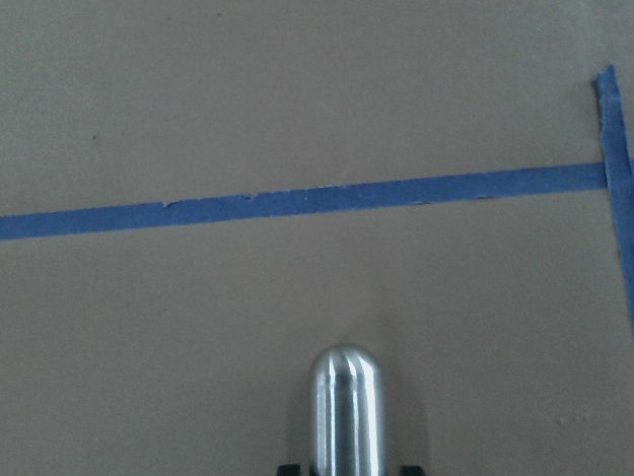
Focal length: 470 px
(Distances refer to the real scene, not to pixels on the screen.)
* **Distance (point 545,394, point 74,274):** 18 centimeters
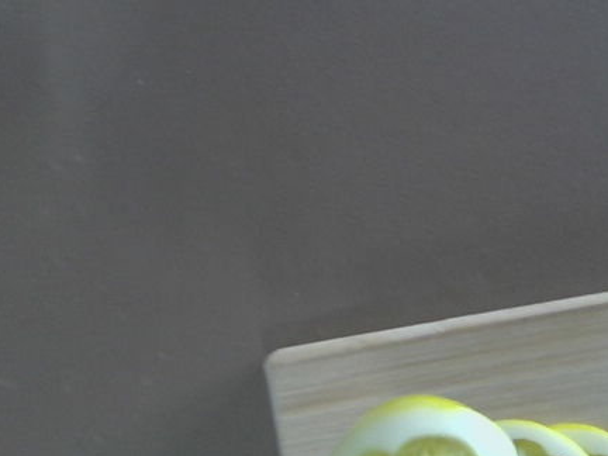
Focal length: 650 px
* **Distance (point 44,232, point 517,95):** 20 centimeters
